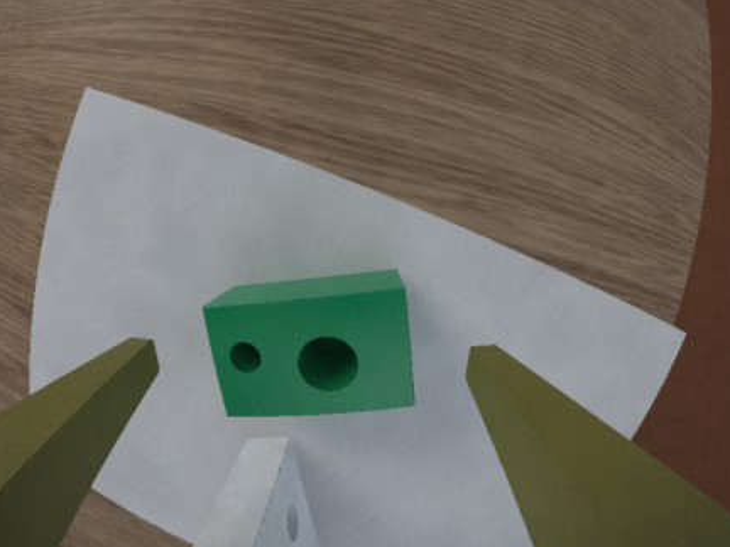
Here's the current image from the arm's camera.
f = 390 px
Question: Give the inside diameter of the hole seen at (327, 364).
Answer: about 23 mm

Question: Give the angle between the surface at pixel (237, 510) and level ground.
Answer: about 90 deg

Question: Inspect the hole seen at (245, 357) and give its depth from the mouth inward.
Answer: about 23 mm

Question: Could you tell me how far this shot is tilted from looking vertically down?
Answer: about 10 deg

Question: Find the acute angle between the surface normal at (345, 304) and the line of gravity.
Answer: about 1 deg

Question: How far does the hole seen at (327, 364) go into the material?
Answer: about 32 mm

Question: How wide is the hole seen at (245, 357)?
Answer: about 13 mm

